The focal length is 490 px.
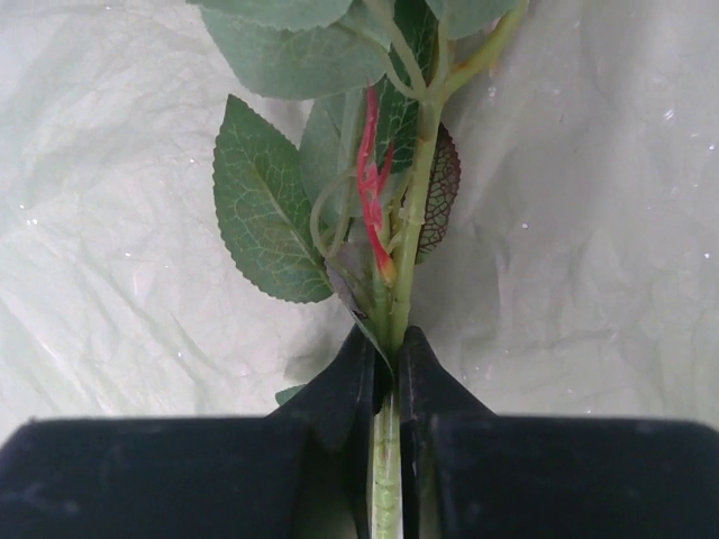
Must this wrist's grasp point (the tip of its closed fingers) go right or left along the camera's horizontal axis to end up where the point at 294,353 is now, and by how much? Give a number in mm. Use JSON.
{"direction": "left", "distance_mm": 29}

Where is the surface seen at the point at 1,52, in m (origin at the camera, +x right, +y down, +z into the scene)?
(-0.098, -0.060, 0.142)

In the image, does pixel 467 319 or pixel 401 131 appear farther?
pixel 467 319

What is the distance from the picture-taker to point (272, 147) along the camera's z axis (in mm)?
119

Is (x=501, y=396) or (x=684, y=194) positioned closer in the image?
(x=684, y=194)

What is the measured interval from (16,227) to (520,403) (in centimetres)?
17.1

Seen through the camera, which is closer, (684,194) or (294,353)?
(684,194)

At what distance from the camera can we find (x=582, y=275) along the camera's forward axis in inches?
5.11

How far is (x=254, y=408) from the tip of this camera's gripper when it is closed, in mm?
59

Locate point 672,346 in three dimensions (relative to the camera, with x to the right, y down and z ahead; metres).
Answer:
(0.090, 0.022, 0.132)

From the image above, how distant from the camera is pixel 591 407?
144 millimetres

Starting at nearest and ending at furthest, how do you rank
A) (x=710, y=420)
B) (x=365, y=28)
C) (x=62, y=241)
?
(x=365, y=28) → (x=710, y=420) → (x=62, y=241)

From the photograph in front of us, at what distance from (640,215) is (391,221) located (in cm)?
6.6

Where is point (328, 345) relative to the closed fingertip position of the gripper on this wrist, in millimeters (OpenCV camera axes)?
(-18, 4, 7)

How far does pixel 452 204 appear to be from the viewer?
13.0 cm

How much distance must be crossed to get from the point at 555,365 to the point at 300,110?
10.3 cm

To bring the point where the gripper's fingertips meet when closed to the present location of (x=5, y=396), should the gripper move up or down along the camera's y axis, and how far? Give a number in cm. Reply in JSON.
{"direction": "down", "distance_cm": 3.0}

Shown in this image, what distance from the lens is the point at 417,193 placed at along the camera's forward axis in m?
0.109

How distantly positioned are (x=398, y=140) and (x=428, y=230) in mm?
24

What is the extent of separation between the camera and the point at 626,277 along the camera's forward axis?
0.418 ft

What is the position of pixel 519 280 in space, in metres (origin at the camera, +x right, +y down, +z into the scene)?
(0.045, 0.003, 0.134)

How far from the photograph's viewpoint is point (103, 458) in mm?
33

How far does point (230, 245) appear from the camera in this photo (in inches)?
4.70

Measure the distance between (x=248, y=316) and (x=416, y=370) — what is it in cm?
7.5

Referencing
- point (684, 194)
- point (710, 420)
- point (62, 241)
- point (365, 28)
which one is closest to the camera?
point (365, 28)

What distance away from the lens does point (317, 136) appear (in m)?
0.118
